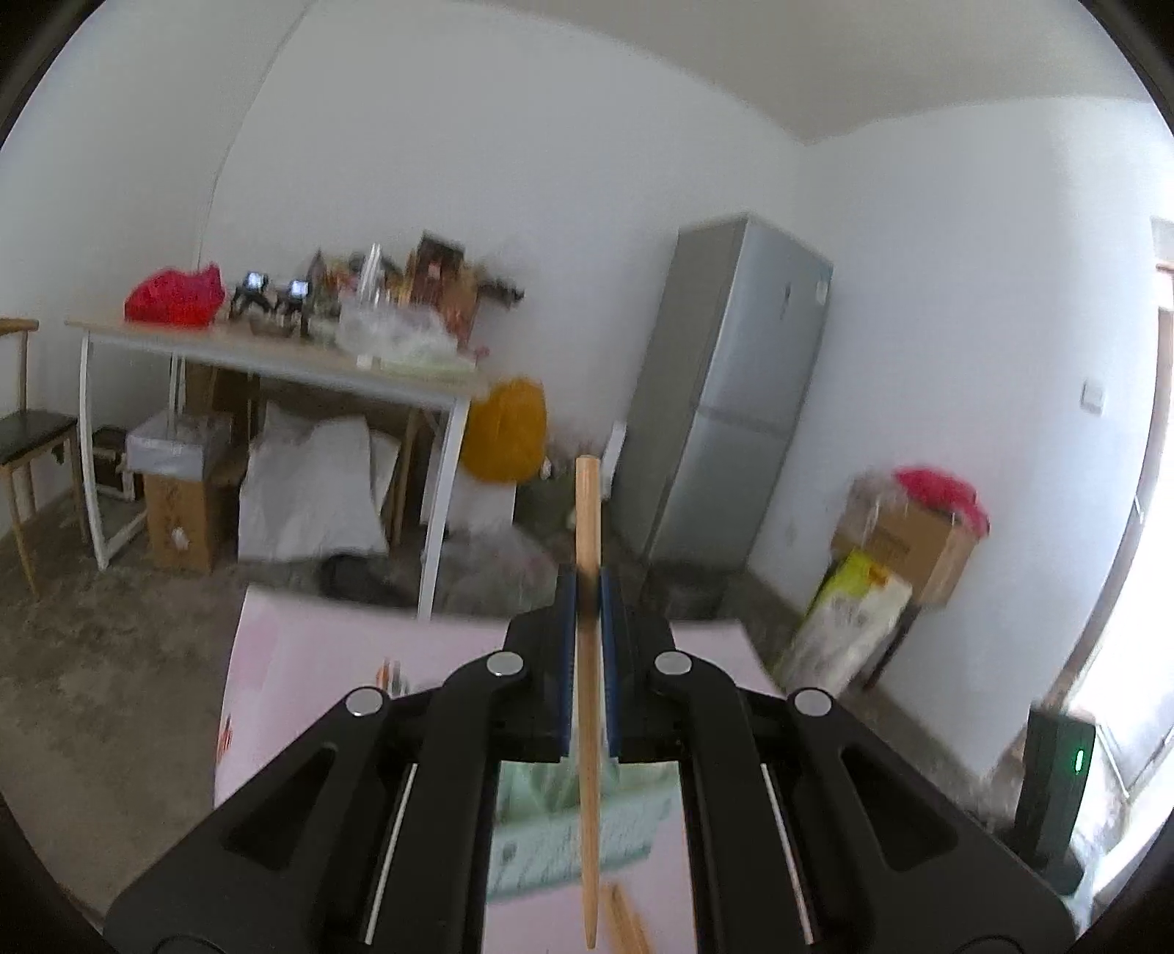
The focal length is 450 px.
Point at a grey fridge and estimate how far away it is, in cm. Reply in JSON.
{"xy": [739, 326], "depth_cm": 177.6}
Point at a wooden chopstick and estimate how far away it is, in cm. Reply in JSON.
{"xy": [588, 525], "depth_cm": 13.0}
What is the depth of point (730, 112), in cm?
201.7
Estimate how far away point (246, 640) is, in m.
0.374
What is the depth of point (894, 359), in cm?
160.0
